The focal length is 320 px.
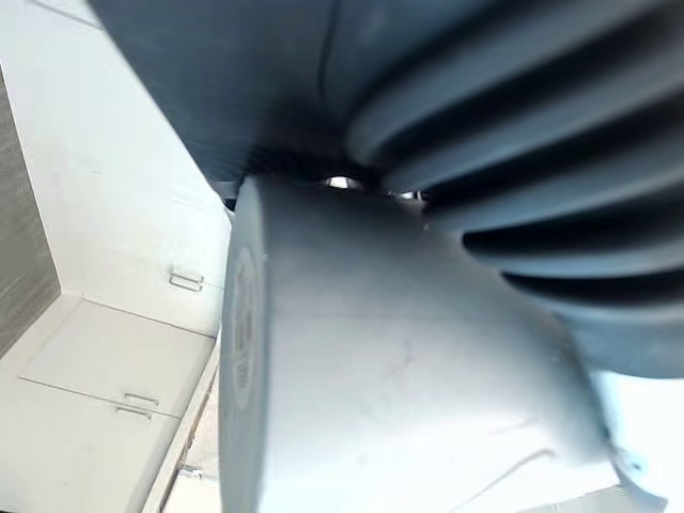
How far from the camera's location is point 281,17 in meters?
0.048

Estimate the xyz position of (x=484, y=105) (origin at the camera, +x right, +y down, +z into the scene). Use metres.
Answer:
(0.020, -0.024, 0.049)

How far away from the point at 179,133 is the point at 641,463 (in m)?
0.127

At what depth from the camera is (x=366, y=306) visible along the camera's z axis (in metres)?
0.063

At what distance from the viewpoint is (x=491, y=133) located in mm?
50

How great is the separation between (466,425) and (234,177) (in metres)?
0.078

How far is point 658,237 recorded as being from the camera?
0.157 ft

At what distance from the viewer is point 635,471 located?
0.075 meters

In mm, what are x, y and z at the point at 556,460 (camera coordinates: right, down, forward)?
(46, 44, 73)

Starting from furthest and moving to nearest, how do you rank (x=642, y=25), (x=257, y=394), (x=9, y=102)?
1. (x=9, y=102)
2. (x=257, y=394)
3. (x=642, y=25)

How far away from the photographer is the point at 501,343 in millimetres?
71

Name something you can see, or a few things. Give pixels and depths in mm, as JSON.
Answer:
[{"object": "cup", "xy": [373, 406], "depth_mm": 60}]

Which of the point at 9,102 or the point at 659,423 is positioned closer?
the point at 659,423

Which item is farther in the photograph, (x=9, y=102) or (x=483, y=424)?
(x=9, y=102)

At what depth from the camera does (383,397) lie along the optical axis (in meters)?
0.060

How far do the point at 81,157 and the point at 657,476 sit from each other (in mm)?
1387

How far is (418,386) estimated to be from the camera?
0.063 metres

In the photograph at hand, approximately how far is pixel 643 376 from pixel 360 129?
0.073 meters
